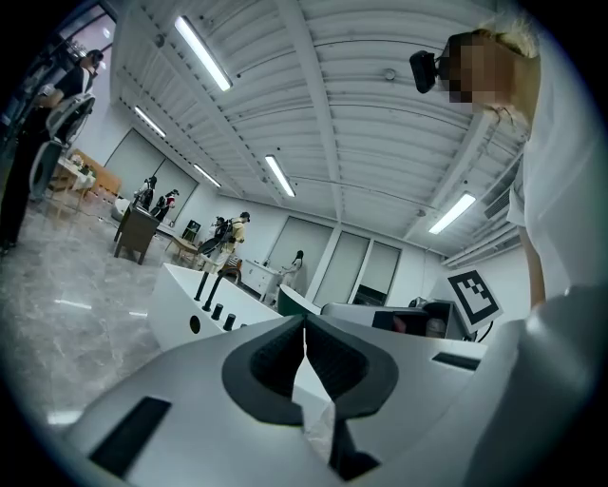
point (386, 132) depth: 1.37 meters
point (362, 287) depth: 3.29 meters
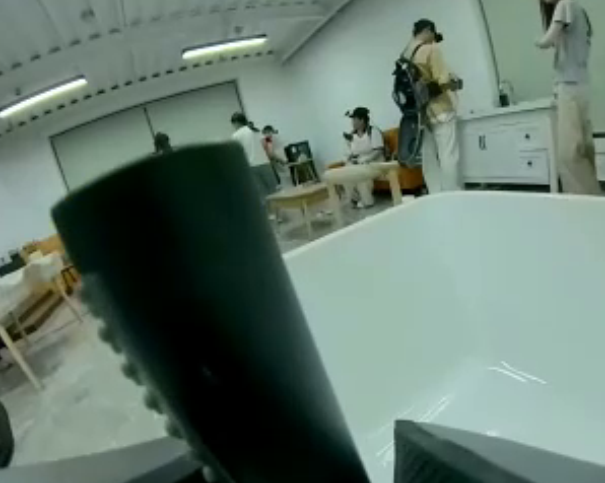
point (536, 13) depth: 1.93 meters
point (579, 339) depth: 0.49 meters
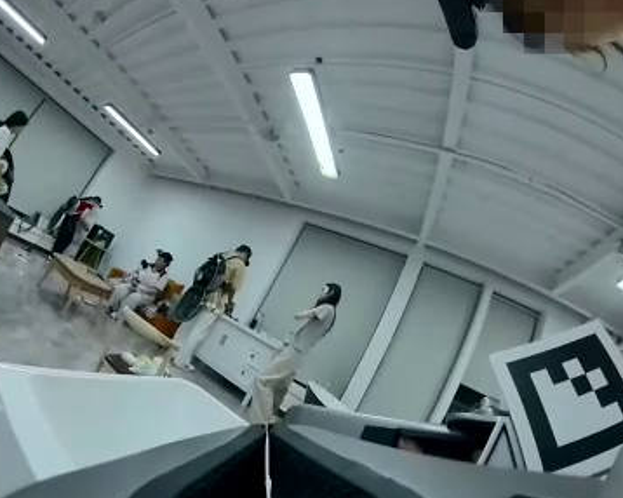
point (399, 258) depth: 3.52 meters
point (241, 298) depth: 3.61 meters
